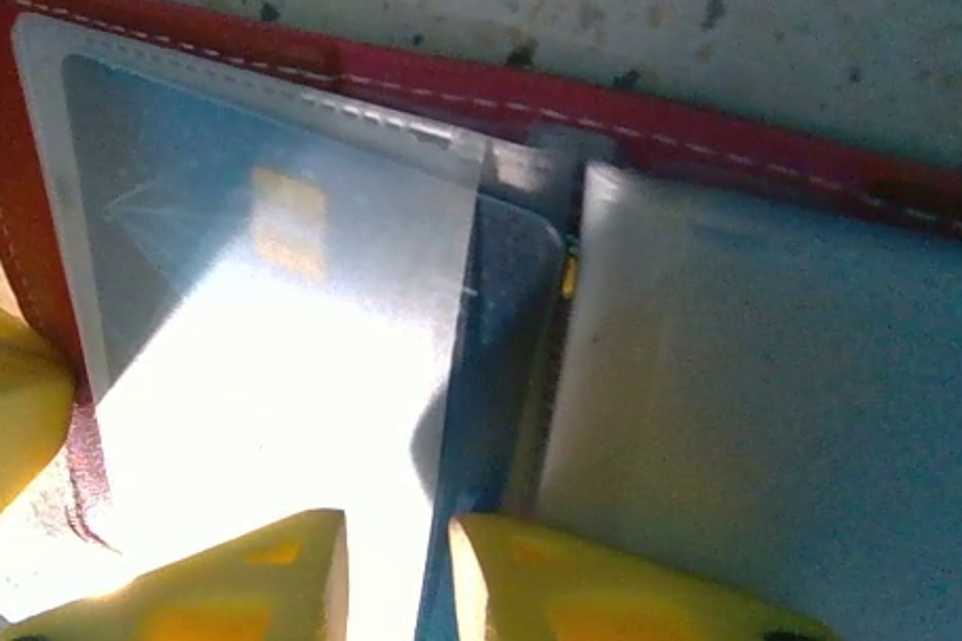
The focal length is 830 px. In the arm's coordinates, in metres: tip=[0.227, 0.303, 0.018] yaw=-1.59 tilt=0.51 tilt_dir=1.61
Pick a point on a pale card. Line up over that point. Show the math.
Pale card: at (244, 301)
Where the gripper would land: (419, 529)
Gap right in the image ≈ -0.021 m
Gap up in the image ≈ 0.025 m
Image right, in the arm's axes = (cos(yaw), sin(yaw)) = (cos(-1.59), sin(-1.59)) = (-0.019, -1.000)
Image up, in the arm's axes = (-sin(yaw), cos(yaw)) = (1.000, -0.019)
Move = gap right × image right + gap up × image up = -0.021 × (-0.019, -1.000) + 0.025 × (1.000, -0.019) = (0.025, 0.021) m
Goal = tip + move = (0.227, 0.303) + (0.025, 0.021) = (0.252, 0.324) m
Length of the move = √(0.025² + 0.021²) = 0.033 m
Lined up before moving (within 0.02 m)? 0.033 ≥ 0.02, so no
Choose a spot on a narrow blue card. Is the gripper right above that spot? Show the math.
Narrow blue card: at (493, 364)
Where the gripper would land: (419, 529)
Gap right in the image ≈ 0.008 m
Gap up in the image ≈ 0.026 m
Image right, in the arm's axes = (cos(yaw), sin(yaw)) = (cos(-1.59), sin(-1.59)) = (-0.019, -1.000)
Image up, in the arm's axes = (-sin(yaw), cos(yaw)) = (1.000, -0.019)
Move = gap right × image right + gap up × image up = 0.008 × (-0.019, -1.000) + 0.026 × (1.000, -0.019) = (0.026, -0.008) m
Goal = tip + move = (0.227, 0.303) + (0.026, -0.008) = (0.253, 0.295) m
Length of the move = √(0.026² + (-0.008)²) = 0.027 m
Lined up (within 0.02 m)? 0.027 ≥ 0.02, so no
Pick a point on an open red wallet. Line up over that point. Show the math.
Open red wallet: at (411, 98)
Where the gripper would land: (419, 529)
Gap right in the image ≈ 0.000 m
Gap up in the image ≈ 0.051 m
Image right, in the arm's axes = (cos(yaw), sin(yaw)) = (cos(-1.59), sin(-1.59)) = (-0.019, -1.000)
Image up, in the arm's axes = (-sin(yaw), cos(yaw)) = (1.000, -0.019)
Move = gap right × image right + gap up × image up = 0.000 × (-0.019, -1.000) + 0.051 × (1.000, -0.019) = (0.051, -0.001) m
Goal = tip + move = (0.227, 0.303) + (0.051, -0.001) = (0.278, 0.302) m
Length of the move = √(0.051² + (-0.001)²) = 0.051 m
Lined up before moving (within 0.02 m)? 0.051 ≥ 0.02, so no
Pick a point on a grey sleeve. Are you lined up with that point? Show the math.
Grey sleeve: at (812, 386)
Where the gripper would land: (419, 529)
Gap right in the image ≈ 0.035 m
Gap up in the image ≈ 0.037 m
Image right, in the arm's axes = (cos(yaw), sin(yaw)) = (cos(-1.59), sin(-1.59)) = (-0.019, -1.000)
Image up, in the arm's axes = (-sin(yaw), cos(yaw)) = (1.000, -0.019)
Move = gap right × image right + gap up × image up = 0.035 × (-0.019, -1.000) + 0.037 × (1.000, -0.019) = (0.036, -0.036) m
Goal = tip + move = (0.227, 0.303) + (0.036, -0.036) = (0.263, 0.267) m
Length of the move = √(0.036² + (-0.036)²) = 0.051 m
Lined up (within 0.02 m)? 0.051 ≥ 0.02, so no
